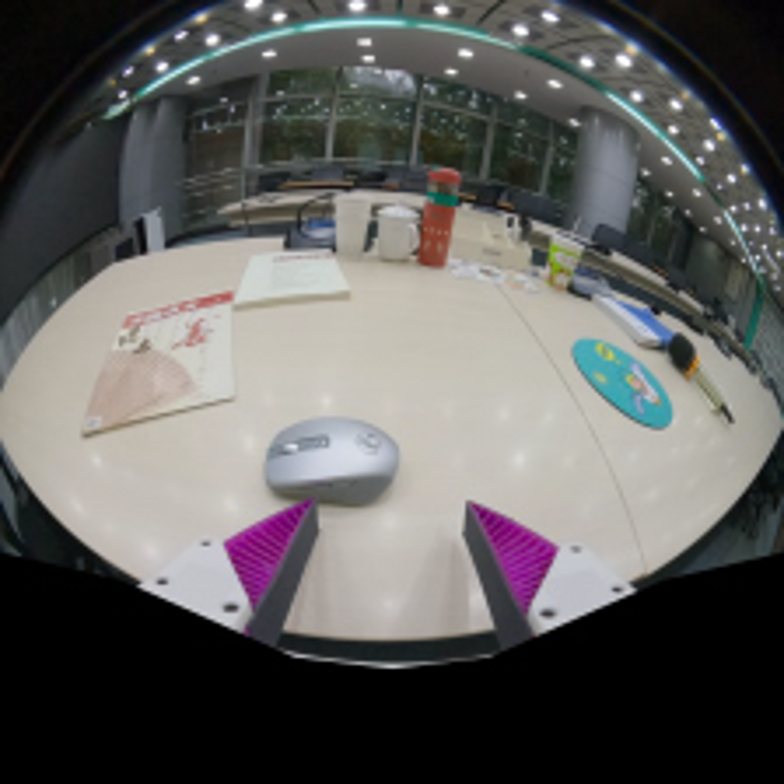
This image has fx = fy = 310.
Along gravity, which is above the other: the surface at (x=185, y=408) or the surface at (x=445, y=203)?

The surface at (x=445, y=203).

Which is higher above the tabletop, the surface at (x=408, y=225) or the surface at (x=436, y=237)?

The surface at (x=408, y=225).

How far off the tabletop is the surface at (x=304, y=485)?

Approx. 23 mm.

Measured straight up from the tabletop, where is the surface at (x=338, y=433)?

Approx. 36 mm.

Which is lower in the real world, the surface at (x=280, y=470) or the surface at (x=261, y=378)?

The surface at (x=261, y=378).

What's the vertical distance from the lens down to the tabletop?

Approx. 202 mm.

